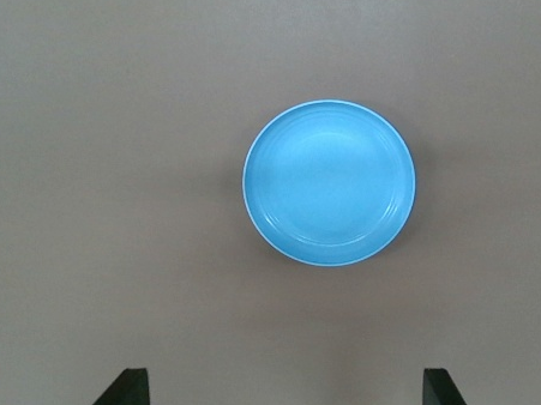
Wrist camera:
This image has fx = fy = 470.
Which side would I find the blue plate at (328,168) on relative to my fingers, left or right? Reply in plain English.
For the blue plate at (328,168), it's right.

Quick check: fingertips to the blue plate at (328,168), along the approach axis, how far? Round it. Reply in plain English.
Around 0.39 metres forward.

To get the blue plate at (328,168) straight ahead of the gripper, up or down in its camera view? Reply in plain English.
Up, as the camera sees it.

